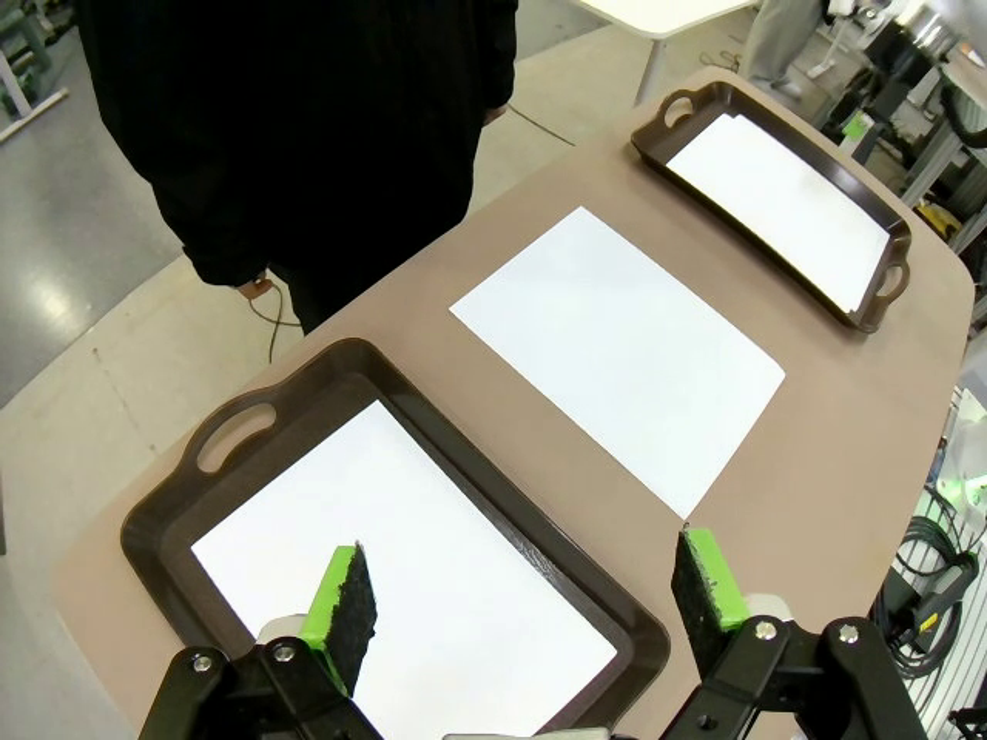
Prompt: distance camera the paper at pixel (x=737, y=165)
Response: It's about 67.6 cm away.

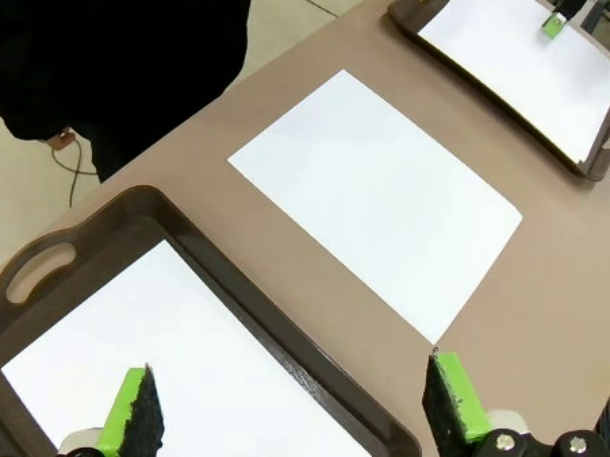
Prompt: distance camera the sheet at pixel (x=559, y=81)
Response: It's about 65.2 cm away.

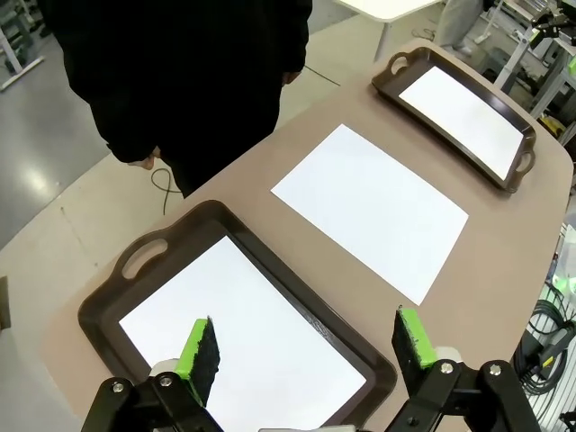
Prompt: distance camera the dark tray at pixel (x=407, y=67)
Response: It's about 70.7 cm away.

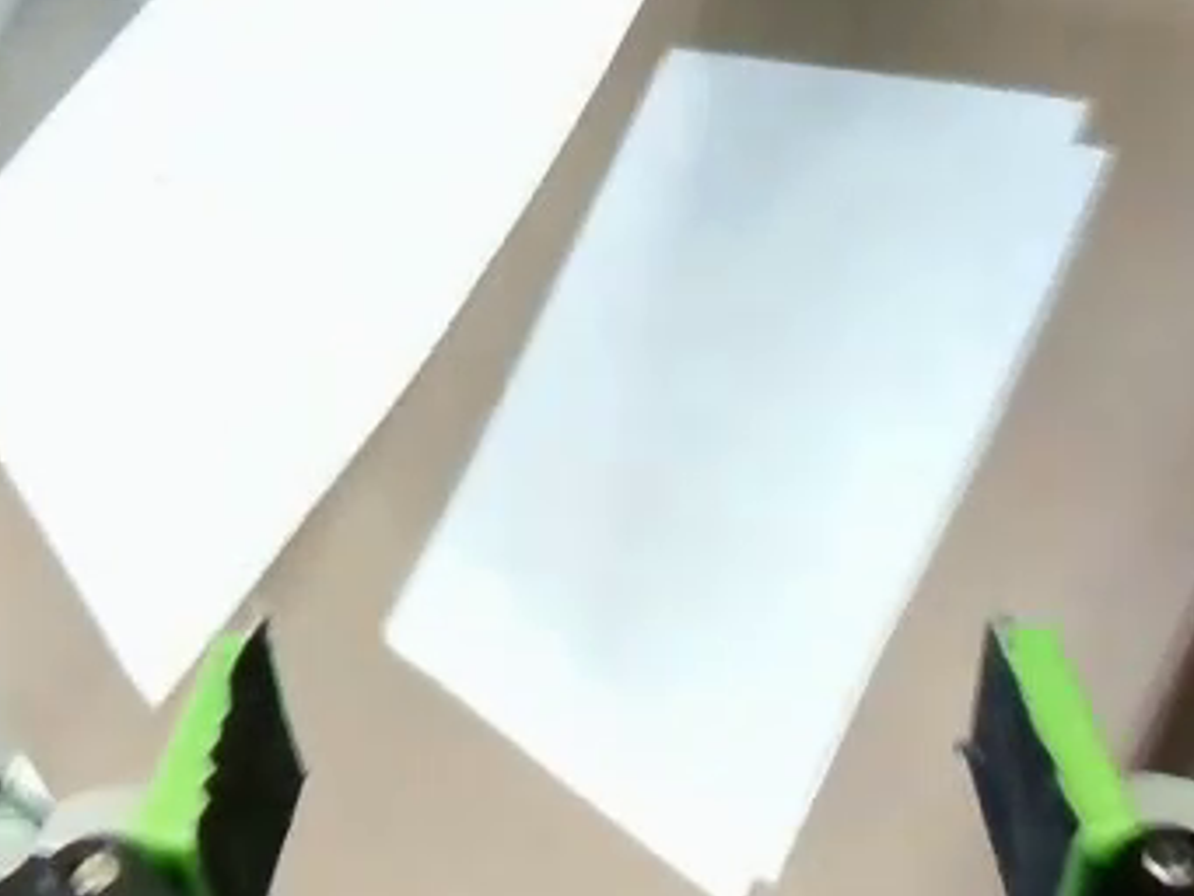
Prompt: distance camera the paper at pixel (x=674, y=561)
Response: It's about 46.7 cm away.

